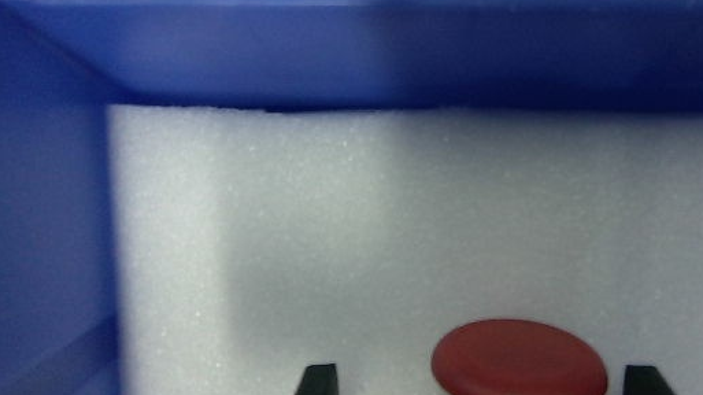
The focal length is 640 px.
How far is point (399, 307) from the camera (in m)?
0.160
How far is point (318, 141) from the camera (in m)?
0.155
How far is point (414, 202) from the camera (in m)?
0.157
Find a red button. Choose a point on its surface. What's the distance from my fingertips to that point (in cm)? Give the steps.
Where the fingertips would meet: pixel (488, 391), depth ≈ 16.0 cm
Red button: pixel (522, 373), depth ≈ 13.1 cm
Forward = object depth − fingertip depth = 13.1 − 16.0 = -2.9 cm
Right of the fingertips ≈ 0.5 cm
Down from the fingertips ≈ -1.4 cm
Distance = √(forward² + right² + down²) = √((-2.9)² + 0.5² + (-1.4)²) = 3.3 cm
